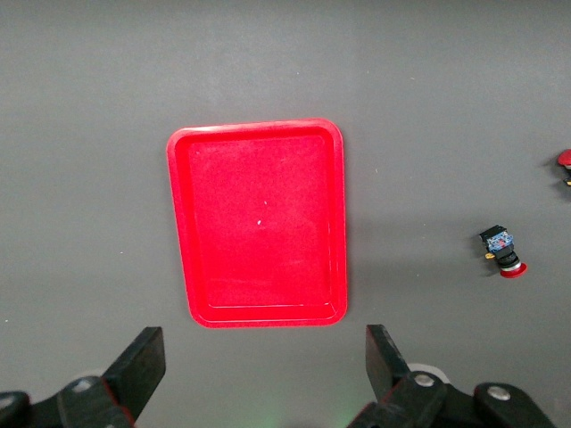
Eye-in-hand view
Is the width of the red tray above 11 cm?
yes
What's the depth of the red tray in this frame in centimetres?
The depth is 55.3 cm.
